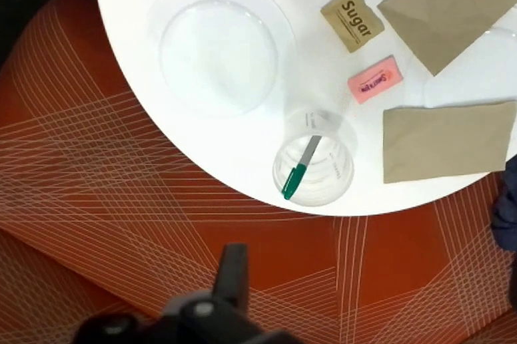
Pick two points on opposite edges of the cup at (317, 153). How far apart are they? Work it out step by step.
Actual size ≈ 12.7 cm
Endpoints: (303, 205), (329, 113)
Size in pixels = √((329 − 303)² + (205 − 113)²) = 96 px
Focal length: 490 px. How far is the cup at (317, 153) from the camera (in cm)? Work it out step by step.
Distance = focal length × actual size ÷ size in pixels = 490 × 12.7 ÷ 96 = 64.8 cm
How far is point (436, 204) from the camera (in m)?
1.031
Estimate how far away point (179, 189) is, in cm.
98.4
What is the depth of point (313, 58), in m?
0.600
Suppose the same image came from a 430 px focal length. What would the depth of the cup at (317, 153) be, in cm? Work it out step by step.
Distance = focal length × actual size ÷ size in pixels = 430 × 12.7 ÷ 96 = 56.9 cm
